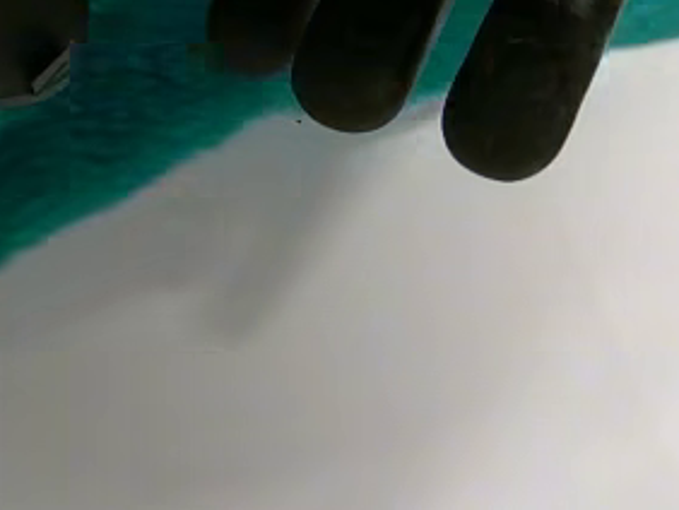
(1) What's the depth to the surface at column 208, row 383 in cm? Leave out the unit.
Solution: 19.2
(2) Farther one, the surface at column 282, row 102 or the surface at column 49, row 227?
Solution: surface at column 282, row 102
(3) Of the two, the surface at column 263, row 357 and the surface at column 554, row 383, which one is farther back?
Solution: surface at column 554, row 383
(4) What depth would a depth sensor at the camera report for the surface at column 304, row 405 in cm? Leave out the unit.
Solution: 20.2
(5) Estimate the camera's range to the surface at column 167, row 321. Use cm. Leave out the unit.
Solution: 19.0
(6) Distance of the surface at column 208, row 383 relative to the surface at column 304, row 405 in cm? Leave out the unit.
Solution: 2.2
